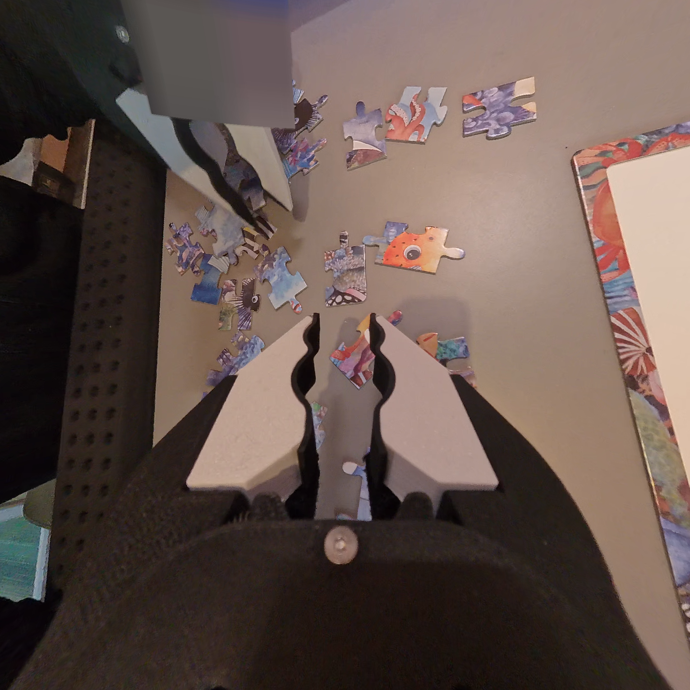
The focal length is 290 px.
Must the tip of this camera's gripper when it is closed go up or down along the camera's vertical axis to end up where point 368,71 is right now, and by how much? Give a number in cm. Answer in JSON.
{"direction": "up", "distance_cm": 22.4}

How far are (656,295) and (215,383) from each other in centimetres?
30.8

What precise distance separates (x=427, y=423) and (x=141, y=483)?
68mm

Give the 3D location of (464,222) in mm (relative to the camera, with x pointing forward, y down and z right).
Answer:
(206, -87, 85)

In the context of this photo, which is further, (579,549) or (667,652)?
(667,652)

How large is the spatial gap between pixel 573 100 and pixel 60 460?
50.3 centimetres

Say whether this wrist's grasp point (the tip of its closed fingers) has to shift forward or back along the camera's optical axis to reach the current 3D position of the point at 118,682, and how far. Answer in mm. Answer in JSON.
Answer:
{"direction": "back", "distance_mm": 116}

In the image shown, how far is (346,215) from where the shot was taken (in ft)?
0.781

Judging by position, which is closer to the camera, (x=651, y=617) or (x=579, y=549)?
(x=579, y=549)

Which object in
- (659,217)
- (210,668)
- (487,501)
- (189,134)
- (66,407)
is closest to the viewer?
(210,668)

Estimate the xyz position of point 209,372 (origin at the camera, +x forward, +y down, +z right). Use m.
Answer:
(0.256, 0.024, -0.120)

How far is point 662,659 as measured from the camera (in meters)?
0.139

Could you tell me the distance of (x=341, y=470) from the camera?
0.674 feet

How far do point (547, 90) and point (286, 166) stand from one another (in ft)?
0.671

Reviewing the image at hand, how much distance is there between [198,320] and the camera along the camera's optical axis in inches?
10.68

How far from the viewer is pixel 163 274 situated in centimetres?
29.7

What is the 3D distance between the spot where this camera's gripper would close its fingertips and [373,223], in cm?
11.4

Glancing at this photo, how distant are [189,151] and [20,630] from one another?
39.2cm

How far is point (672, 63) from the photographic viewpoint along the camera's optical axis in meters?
0.178

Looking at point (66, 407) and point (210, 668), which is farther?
point (66, 407)

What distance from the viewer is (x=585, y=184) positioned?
7.20 inches

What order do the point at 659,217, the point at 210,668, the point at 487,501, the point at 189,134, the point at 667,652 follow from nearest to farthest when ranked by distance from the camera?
the point at 210,668, the point at 487,501, the point at 667,652, the point at 659,217, the point at 189,134

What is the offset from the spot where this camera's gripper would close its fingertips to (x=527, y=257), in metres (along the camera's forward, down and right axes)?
(0.036, -0.042, 0.118)

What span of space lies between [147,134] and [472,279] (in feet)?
0.753

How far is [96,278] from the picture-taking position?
11.63 inches

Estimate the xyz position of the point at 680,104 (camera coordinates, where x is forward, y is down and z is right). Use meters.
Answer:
(0.174, -0.144, 0.202)

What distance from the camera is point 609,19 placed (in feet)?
0.638
